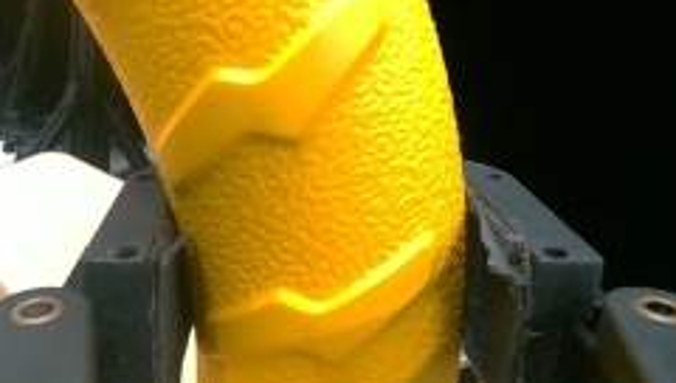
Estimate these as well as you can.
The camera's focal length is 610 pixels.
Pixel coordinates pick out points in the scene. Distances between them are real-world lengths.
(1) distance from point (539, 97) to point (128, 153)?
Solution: 1097 mm
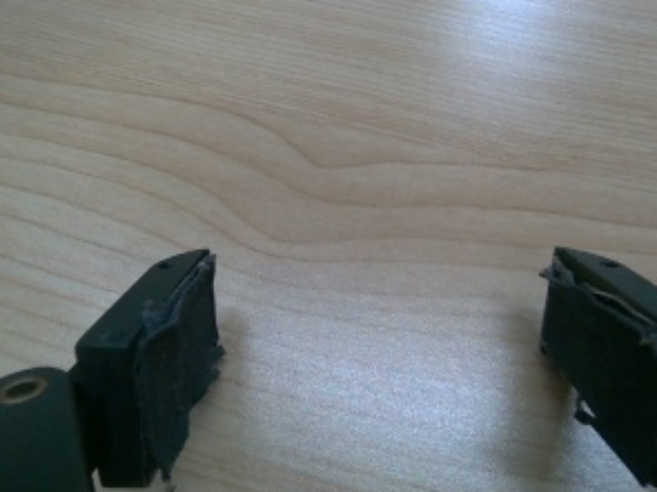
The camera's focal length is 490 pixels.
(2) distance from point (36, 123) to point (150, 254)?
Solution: 70 mm
